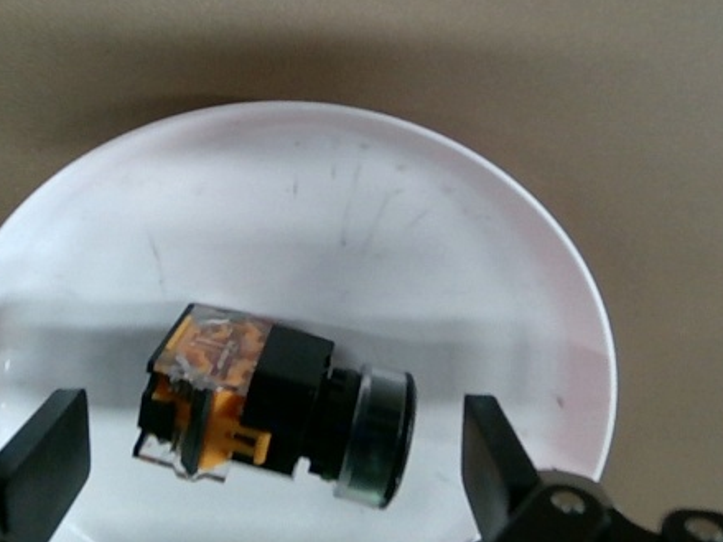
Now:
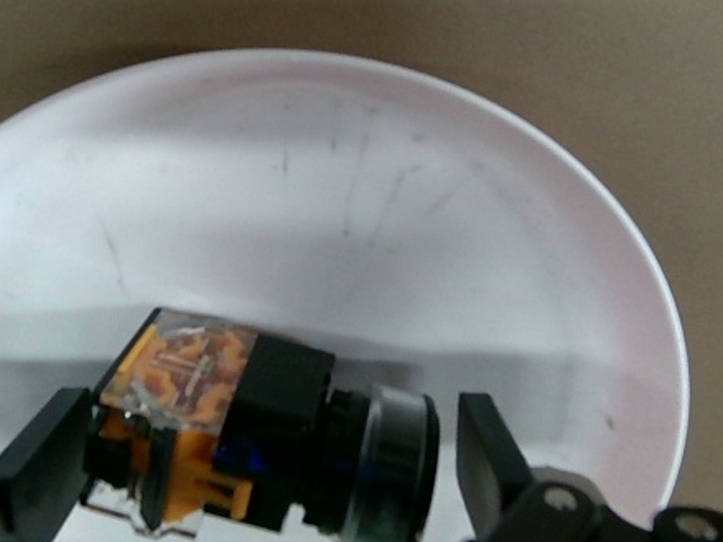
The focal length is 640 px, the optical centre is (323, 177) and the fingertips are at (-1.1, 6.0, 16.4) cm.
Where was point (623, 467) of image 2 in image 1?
[569, 436]
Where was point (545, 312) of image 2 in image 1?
[502, 307]
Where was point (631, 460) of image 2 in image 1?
[575, 431]
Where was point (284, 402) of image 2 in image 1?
[295, 374]
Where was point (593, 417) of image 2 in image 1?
[545, 396]
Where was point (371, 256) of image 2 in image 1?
[363, 260]
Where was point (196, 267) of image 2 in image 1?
[223, 270]
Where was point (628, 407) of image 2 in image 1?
[571, 388]
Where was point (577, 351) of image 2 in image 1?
[529, 340]
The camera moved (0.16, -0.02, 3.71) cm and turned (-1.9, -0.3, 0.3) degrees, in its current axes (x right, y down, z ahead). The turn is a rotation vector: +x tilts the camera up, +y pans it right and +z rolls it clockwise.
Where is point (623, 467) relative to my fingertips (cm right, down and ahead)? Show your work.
In image 1: (569, 436)
Lens distortion: small
Corrected for the turn = (569, 436) rotated by (1.9, 0.3, -0.3) degrees = (571, 411)
Disparity in y = 411 - 467 = -56 px
Pixels from centre = 411 - 177 = 234 px
Depth = (focal length × move down - pixels from centre × move ahead) / disparity = (640 × (-0.02) - 234 × 3.71) / (-56) = (-12.8 - 868.14) / (-56) = -880.94 / (-56) = 15.7 cm
Right of the camera = (x - centre x) × depth / focal length = (623 - 323) × 15.7 / 640 = 7.4 cm
Down from the camera = (y - centre y) × depth / focal length = (467 - 177) × 15.7 / 640 = 7.1 cm
Offset = (right, down, depth) - fingertips = (7.4, 7.1, 15.7) - (-1.1, 6.0, 16.4) = (8.5, 1.1, -0.7) cm
Would the fingertips close on that exact spot? no
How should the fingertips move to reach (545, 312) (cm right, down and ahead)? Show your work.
In image 1: (502, 307)
Lens distortion: small
Corrected for the turn = (502, 307) rotated by (1.9, 0.3, -0.3) degrees = (505, 284)
Disparity in x = 505 - 545 = -40 px
Pixels from centre = 505 - 323 = 182 px
Depth = (focal length × move right - pixels from centre × move ahead) / disparity = (640 × 0.16 - 182 × 3.71) / (-40) = (102.4 - 675.22) / (-40) = -572.82 / (-40) = 14.3 cm
Right of the camera = (x - centre x) × depth / focal length = (545 - 323) × 14.3 / 640 = 5.0 cm
Down from the camera = (y - centre y) × depth / focal length = (312 - 177) × 14.3 / 640 = 3.0 cm
Offset = (right, down, depth) - fingertips = (5.0, 3.0, 14.3) - (-1.1, 6.0, 16.4) = (6.1, -3.0, -2.1) cm
Would the fingertips close on that exact spot? no
